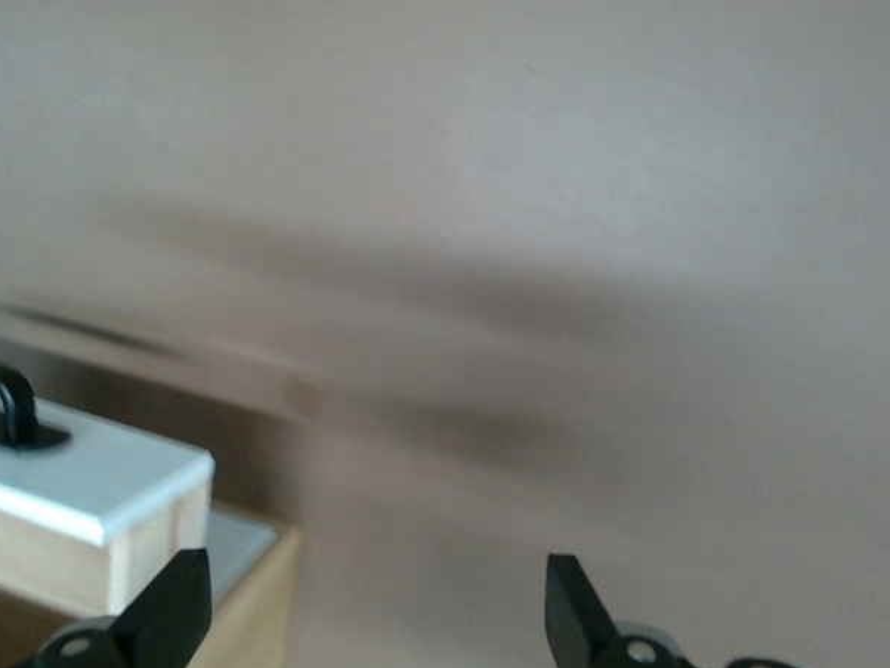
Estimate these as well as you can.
left or right from the jaws to the handle = Left.
remaining stroke from the jaw tips to the handle = 11.7 centimeters.
Fingers up or down in cam image for the handle = Up.
